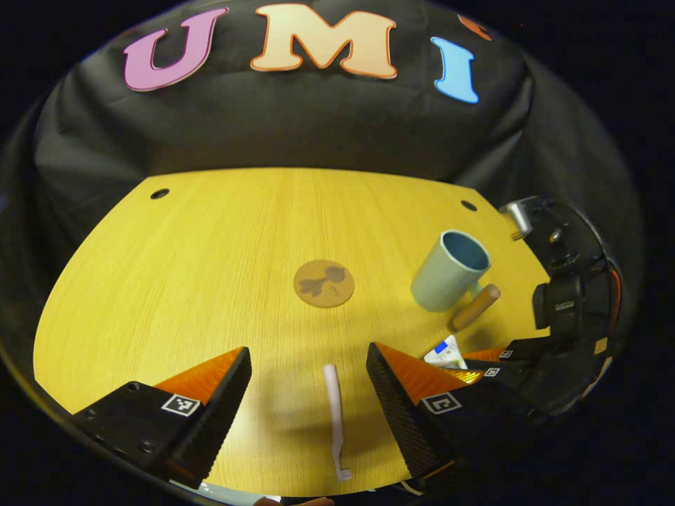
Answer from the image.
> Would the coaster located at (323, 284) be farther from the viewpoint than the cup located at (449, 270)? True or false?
True
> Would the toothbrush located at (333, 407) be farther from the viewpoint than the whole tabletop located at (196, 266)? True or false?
False
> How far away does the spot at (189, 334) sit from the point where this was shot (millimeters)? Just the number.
203
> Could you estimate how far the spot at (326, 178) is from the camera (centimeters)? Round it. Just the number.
53
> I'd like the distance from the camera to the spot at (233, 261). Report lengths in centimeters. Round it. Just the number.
29
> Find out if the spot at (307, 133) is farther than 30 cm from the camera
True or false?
True
